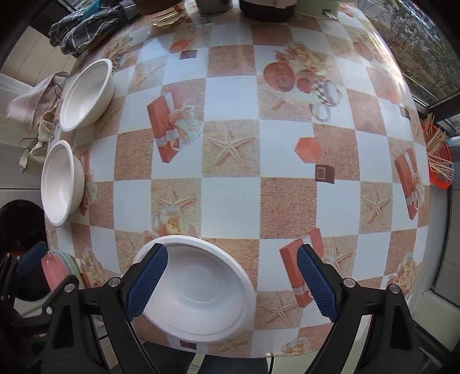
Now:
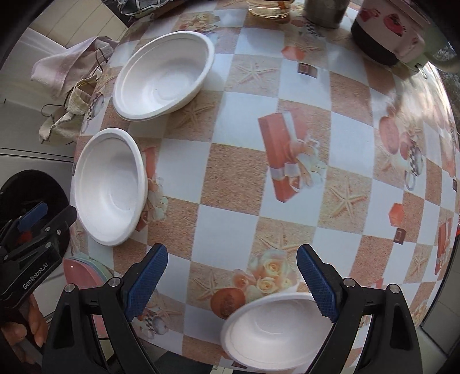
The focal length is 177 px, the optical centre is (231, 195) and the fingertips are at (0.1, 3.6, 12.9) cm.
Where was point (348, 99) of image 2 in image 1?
[226, 62]
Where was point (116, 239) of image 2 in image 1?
[61, 220]
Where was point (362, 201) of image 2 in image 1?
[249, 143]
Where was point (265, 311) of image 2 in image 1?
[174, 272]
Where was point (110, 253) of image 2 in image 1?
[71, 242]
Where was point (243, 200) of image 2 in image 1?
[139, 169]
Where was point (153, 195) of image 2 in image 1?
[89, 184]
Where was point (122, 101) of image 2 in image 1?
[64, 121]
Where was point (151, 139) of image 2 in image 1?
[86, 144]
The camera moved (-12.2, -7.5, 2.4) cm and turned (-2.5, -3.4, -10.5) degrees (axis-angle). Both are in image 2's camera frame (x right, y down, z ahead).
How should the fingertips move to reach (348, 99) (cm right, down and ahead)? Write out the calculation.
Match in image 1: (226, 62)
Lens distortion: too large to triangulate
Depth ≈ 18.0 cm
Right of the camera ≈ 16.3 cm
Down from the camera ≈ -13.3 cm
From the fingertips = (right, down, depth) − fingertips = (16.3, -13.3, 18.0) − (0.1, 3.6, 12.9) = (16.2, -16.9, 5.1) cm
Would the fingertips close on that exact spot? no
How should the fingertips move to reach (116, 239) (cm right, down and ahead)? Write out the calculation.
Match in image 1: (61, 220)
Lens distortion: too large to triangulate
Depth ≈ 19.1 cm
Right of the camera ≈ -15.2 cm
Down from the camera ≈ 5.8 cm
From the fingertips = (right, down, depth) − fingertips = (-15.2, 5.8, 19.1) − (0.1, 3.6, 12.9) = (-15.3, 2.2, 6.2) cm
Would the fingertips close on that exact spot? no
